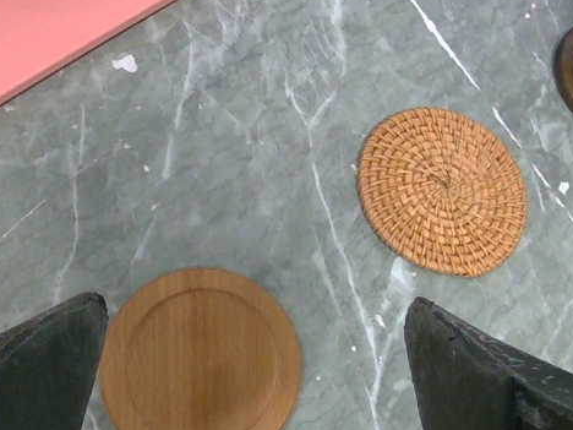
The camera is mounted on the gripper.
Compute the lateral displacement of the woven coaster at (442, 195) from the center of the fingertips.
The TCP must translate sideways to align with the woven coaster at (442, 195), by 9.7cm to the right.
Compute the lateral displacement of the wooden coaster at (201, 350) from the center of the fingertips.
The TCP must translate sideways to align with the wooden coaster at (201, 350), by 2.7cm to the left.
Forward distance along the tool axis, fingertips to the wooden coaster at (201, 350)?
Along the gripper's pointing direction, the wooden coaster at (201, 350) lies ahead of the fingertips by 3.2cm.
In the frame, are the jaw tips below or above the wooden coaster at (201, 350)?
The jaw tips appear above the wooden coaster at (201, 350) in the frame.
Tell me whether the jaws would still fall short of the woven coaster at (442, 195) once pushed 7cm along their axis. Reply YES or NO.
YES
